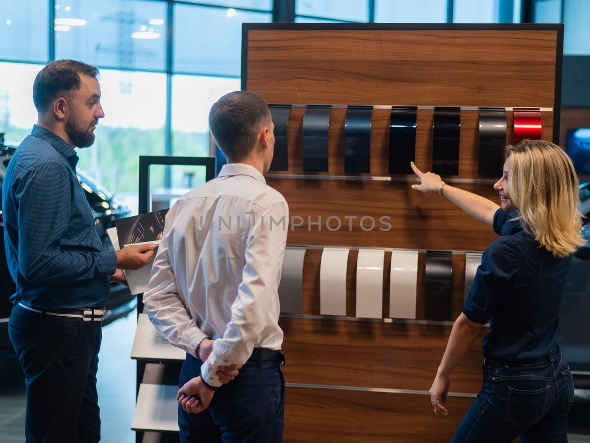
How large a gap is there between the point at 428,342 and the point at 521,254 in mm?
883

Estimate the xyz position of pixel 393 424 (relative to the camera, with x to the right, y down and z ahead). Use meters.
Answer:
(0.41, 0.84, 2.47)

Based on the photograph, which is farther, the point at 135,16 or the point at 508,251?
the point at 135,16

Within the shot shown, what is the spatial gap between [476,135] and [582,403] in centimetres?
233

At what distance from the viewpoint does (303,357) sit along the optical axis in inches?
98.6

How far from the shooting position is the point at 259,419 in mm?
1447

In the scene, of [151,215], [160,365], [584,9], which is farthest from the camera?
[584,9]

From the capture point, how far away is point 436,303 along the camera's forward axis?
2339 mm

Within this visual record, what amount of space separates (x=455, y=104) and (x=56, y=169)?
1.50m

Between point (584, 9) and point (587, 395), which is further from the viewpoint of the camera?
point (584, 9)

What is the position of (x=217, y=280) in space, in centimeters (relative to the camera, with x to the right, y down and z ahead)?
(-19, 14, 146)

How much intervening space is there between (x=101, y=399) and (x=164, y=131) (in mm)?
5258

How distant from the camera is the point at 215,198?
147cm

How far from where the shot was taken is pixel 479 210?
2.16 m

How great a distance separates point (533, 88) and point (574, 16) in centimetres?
880

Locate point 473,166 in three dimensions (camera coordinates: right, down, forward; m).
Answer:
(0.70, -0.22, 2.37)

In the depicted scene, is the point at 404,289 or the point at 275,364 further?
the point at 404,289

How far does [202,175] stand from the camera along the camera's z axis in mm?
9326

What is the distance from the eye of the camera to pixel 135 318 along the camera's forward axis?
20.0 feet

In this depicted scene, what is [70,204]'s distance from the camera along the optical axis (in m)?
1.83

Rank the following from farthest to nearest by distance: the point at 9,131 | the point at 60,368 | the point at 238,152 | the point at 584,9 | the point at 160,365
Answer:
the point at 584,9
the point at 9,131
the point at 160,365
the point at 60,368
the point at 238,152

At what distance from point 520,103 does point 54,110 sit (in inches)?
67.3

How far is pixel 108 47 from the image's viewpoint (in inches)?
322
